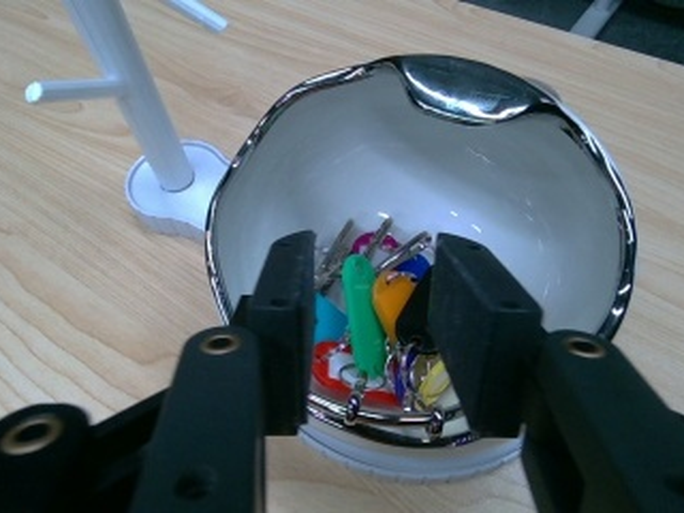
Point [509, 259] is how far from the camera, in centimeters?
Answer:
approximately 18.5cm
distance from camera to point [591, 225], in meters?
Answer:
approximately 0.143m
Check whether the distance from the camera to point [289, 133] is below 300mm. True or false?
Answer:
true
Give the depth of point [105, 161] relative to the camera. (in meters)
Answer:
approximately 0.291m
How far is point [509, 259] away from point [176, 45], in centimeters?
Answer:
approximately 30.0cm
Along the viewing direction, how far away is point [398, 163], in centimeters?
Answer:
approximately 19.8cm
